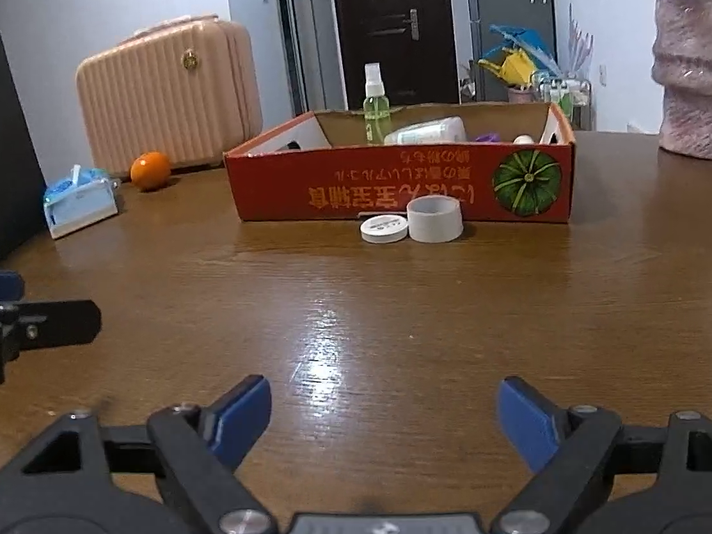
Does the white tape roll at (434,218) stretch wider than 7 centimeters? No
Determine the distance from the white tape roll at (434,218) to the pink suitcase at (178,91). ~51.0 centimeters
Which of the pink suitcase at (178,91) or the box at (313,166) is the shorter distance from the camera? That would be the box.
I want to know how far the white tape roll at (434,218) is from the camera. The depth is 37.5 centimeters.
